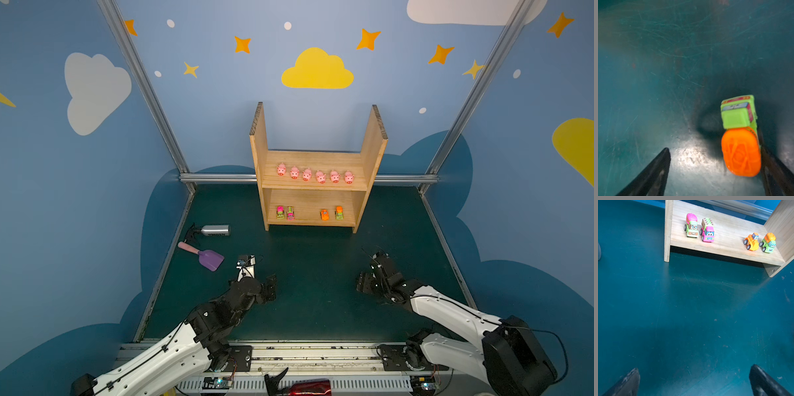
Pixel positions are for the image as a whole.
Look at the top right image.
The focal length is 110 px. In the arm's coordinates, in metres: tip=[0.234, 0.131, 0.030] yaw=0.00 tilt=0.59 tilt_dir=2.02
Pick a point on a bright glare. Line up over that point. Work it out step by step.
Bright glare: pixel (690, 157)
Spot straight below the gripper: (716, 142)
Offset right in the picture ~ -0.031 m
Offset up in the picture ~ -0.018 m
Picture right, in the arm's axes = (cos(yaw), sin(yaw)) = (cos(0.00), sin(0.00)) = (1.000, 0.000)
Picture up, in the arm's axes = (-sin(yaw), cos(yaw)) = (0.000, 1.000)
Move = offset right * picture right + offset up * picture up = -0.031 * (1.000, 0.000) + (-0.018) * (0.000, 1.000) = (-0.031, -0.018) m
Goal = tip + move = (0.234, 0.131) + (-0.031, -0.018) = (0.203, 0.113) m
Length of the move = sqrt((-0.031)**2 + (-0.018)**2) = 0.036 m
Lined up already (within 0.02 m)? 0.036 >= 0.02, so no
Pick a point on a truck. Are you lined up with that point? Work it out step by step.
Truck: pixel (738, 118)
Spot straight below the gripper: (716, 142)
Offset right in the picture ~ 0.024 m
Offset up in the picture ~ 0.031 m
Picture right, in the arm's axes = (cos(yaw), sin(yaw)) = (cos(0.00), sin(0.00)) = (1.000, 0.000)
Picture up, in the arm's axes = (-sin(yaw), cos(yaw)) = (0.000, 1.000)
Move = offset right * picture right + offset up * picture up = 0.024 * (1.000, 0.000) + 0.031 * (0.000, 1.000) = (0.024, 0.031) m
Goal = tip + move = (0.234, 0.131) + (0.024, 0.031) = (0.258, 0.162) m
Length of the move = sqrt(0.024**2 + 0.031**2) = 0.039 m
Lined up (within 0.02 m)? 0.039 >= 0.02, so no
